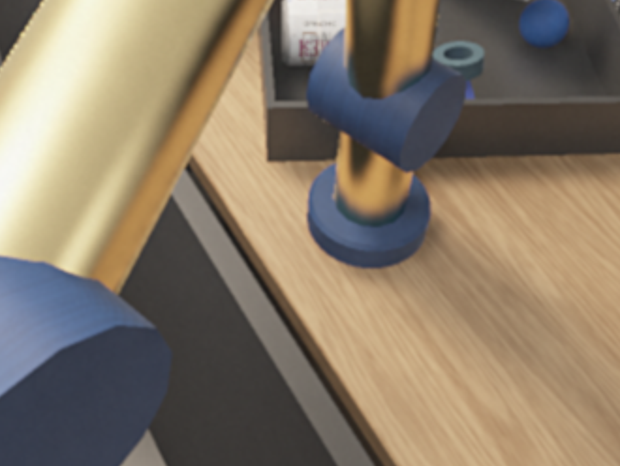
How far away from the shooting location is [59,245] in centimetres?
24.8

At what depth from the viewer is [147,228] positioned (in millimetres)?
282

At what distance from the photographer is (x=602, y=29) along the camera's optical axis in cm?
94.6

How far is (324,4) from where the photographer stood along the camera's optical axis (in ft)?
2.949

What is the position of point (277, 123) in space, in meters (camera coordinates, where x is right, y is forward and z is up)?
(-0.032, 0.810, 0.107)

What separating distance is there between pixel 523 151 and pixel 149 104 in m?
0.665

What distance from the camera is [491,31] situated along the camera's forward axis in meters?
1.006

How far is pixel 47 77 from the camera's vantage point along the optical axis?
25.8 centimetres

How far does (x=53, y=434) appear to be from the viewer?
23.8 centimetres

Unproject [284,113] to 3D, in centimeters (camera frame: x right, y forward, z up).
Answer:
(-2.4, 80.2, 11.5)

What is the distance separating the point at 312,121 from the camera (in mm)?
812

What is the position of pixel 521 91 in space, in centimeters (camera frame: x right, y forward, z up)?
(24.0, 93.8, 16.1)

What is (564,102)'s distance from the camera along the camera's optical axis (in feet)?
2.691
